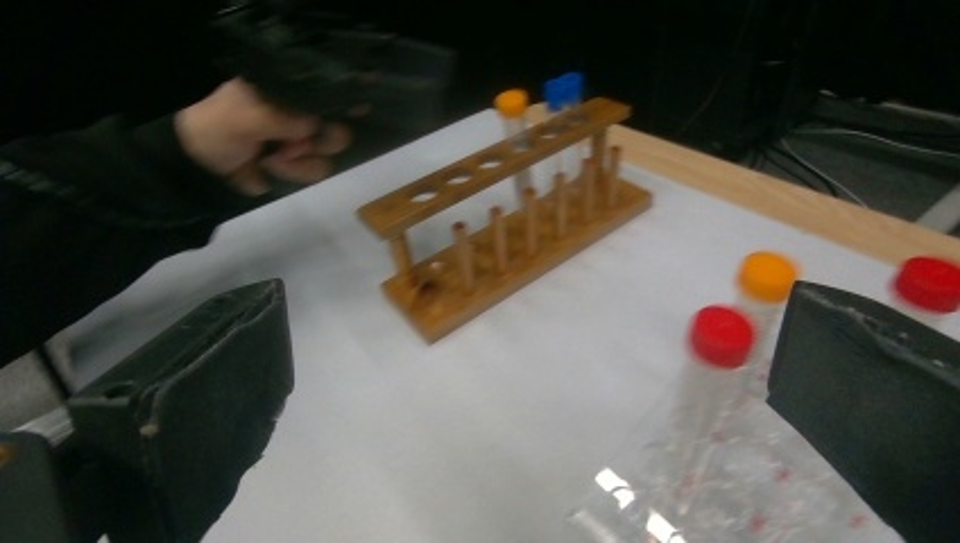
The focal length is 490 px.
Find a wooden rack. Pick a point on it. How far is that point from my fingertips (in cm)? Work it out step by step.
Where the fingertips would meet: at (518, 299), depth ≈ 11.2 cm
Wooden rack: at (444, 288), depth ≈ 36.6 cm
Ahead = object depth - fingertip depth = 36.6 - 11.2 = 25.4 cm
Right of the fingertips ≈ -3.4 cm
Down from the fingertips ≈ 0.7 cm
Total distance = √(ahead² + right² + down²) = √(25.4² + (-3.4)² + 0.7²) = 25.6 cm
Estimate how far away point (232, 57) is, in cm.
26.6
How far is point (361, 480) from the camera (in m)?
0.27
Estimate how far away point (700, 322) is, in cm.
16.9
